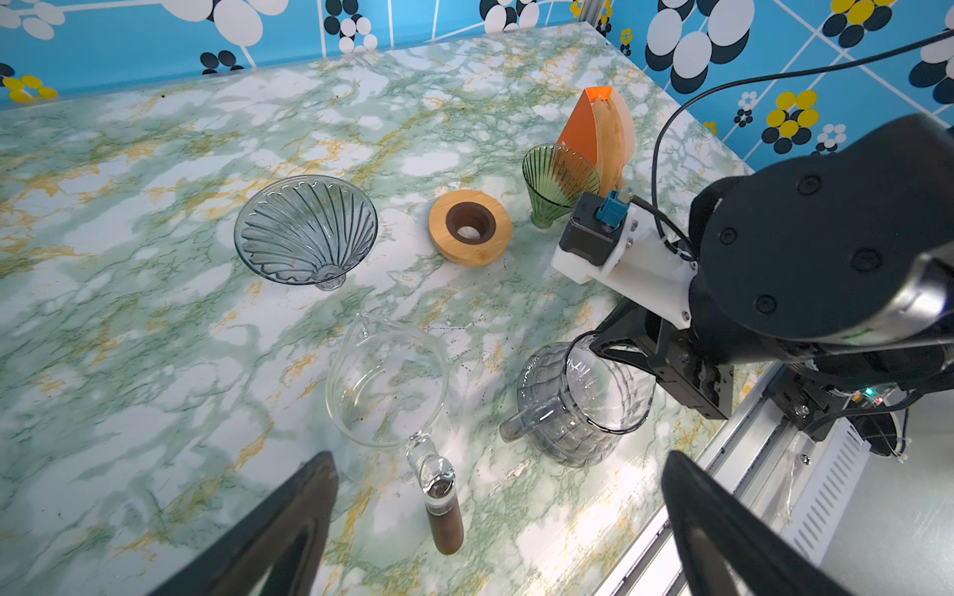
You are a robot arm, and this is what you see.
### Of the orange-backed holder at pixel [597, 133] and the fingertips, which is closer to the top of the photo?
the orange-backed holder at pixel [597, 133]

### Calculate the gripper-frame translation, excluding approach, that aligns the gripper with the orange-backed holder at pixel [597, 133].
right by 13.0 cm, up by 4.9 cm

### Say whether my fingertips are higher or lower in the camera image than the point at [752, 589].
higher

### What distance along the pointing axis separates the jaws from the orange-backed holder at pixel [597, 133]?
38.3 cm

